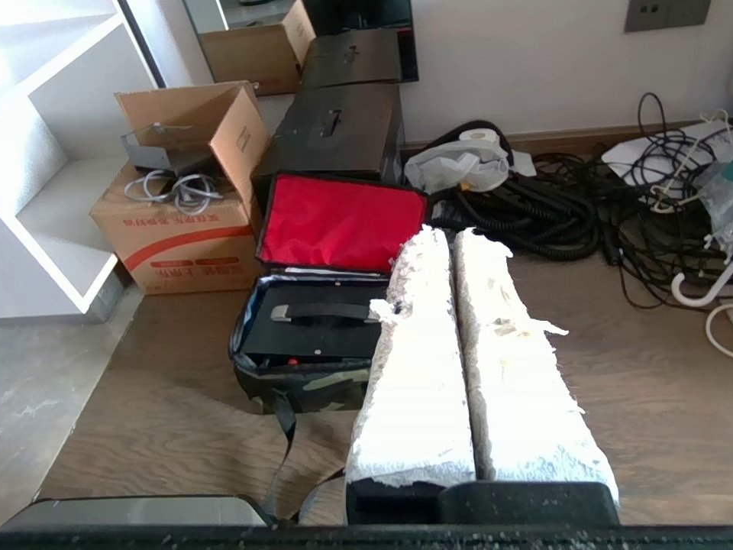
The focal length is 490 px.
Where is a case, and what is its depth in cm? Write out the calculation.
Location: (339, 224)
Endpoints: (293, 409), (354, 180)
Apparent size = √((354 − 293)² + (409 − 180)²) = 237 px
True size ≈ 41.6 cm
Depth = focal length × true size / apparent size = 490 × 41.6 / 237 = 86.0 cm
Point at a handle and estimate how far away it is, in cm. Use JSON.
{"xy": [288, 312], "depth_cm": 81.5}
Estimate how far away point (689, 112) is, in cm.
124.8
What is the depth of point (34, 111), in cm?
121.6
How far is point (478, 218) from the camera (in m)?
1.081
